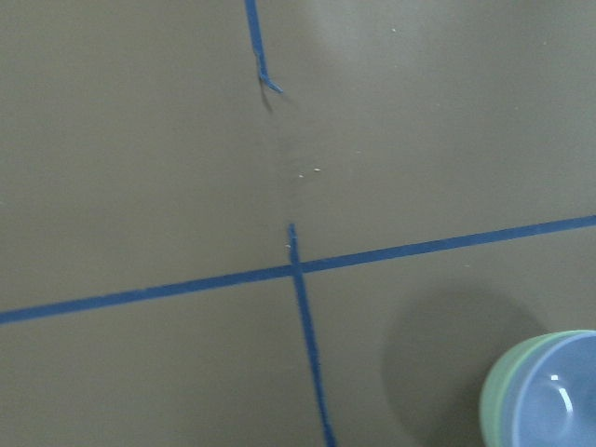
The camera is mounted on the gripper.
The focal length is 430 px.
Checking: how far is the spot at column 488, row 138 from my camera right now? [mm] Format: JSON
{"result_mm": 409}
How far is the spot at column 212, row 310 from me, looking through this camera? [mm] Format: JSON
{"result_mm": 362}
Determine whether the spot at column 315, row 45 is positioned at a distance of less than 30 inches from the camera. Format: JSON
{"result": true}
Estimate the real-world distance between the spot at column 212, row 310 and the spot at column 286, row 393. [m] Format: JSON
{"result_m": 0.093}
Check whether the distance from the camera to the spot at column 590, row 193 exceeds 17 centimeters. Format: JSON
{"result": true}
